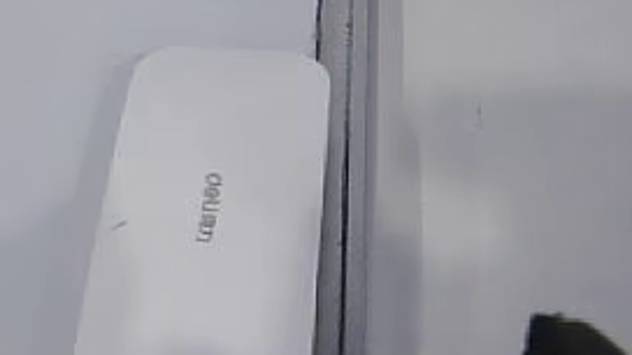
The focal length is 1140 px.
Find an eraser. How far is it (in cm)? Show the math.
Pixel: (207, 251)
Endpoints: (94, 247), (316, 267)
Span in pixels = sqrt((316 - 94)^2 + (267 - 247)^2) = 223 px
True span ≈ 6.1 cm
Distance = focal length * true span / span in pixels = 1140 * 6.1 / 223 = 31.2 cm
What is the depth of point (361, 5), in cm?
40.7
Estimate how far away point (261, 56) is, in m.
0.361
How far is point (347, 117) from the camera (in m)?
0.379
